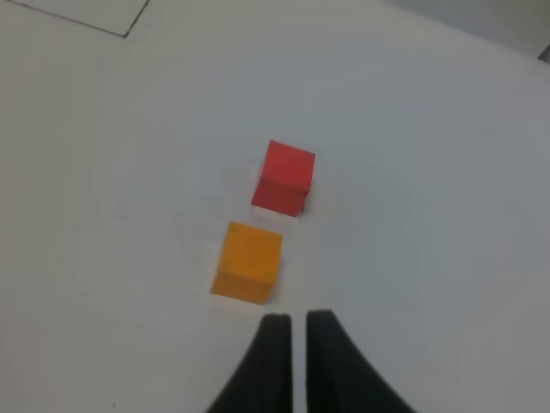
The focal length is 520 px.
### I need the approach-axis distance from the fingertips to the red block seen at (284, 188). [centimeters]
Approx. 27.9 centimeters.

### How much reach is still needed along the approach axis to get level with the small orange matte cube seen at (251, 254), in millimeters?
Still 217 millimeters.

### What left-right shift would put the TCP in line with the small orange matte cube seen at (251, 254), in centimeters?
1.3 centimeters left.

